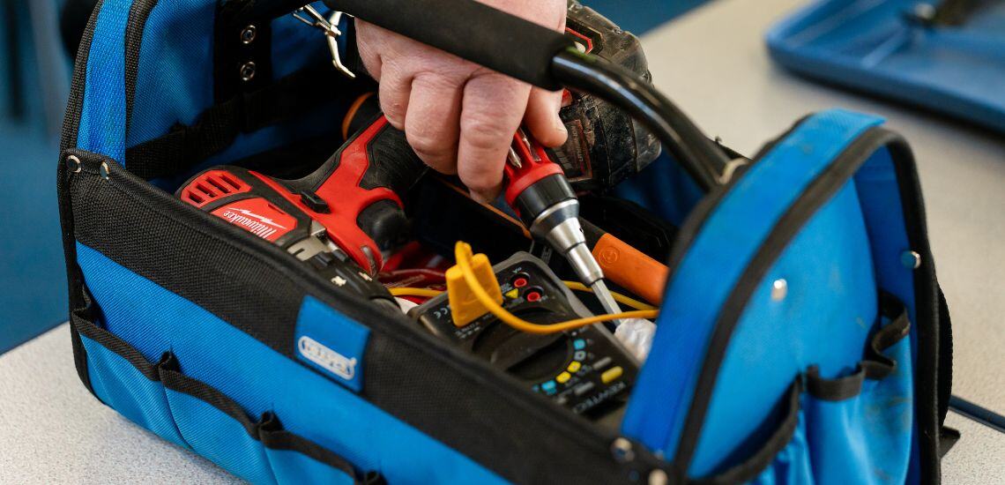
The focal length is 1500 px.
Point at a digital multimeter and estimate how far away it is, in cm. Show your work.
Position in the image: (533, 355)
Edges: (442, 294), (629, 385)
Apparent span = √((629 - 442)² + (385 - 294)²) = 208 px
Real span ≈ 12.0 cm
Depth = focal length · real span / apparent span = 1500 · 12.0 / 208 = 86.5 cm
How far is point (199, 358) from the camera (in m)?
0.91
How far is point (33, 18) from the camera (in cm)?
122.5
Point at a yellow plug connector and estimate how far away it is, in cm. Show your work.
Position in the image: (466, 294)
Edges: (457, 325), (487, 256)
Apparent span = √((487 - 457)² + (325 - 256)²) = 75 px
Real span ≈ 4.4 cm
Depth = focal length · real span / apparent span = 1500 · 4.4 / 75 = 88.0 cm
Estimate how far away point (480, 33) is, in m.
0.82
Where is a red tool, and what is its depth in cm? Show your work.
Position in the image: (323, 206)
Edges: (184, 200), (401, 205)
Apparent span = √((401 - 184)² + (205 - 200)²) = 217 px
Real span ≈ 14.2 cm
Depth = focal length · real span / apparent span = 1500 · 14.2 / 217 = 98.2 cm
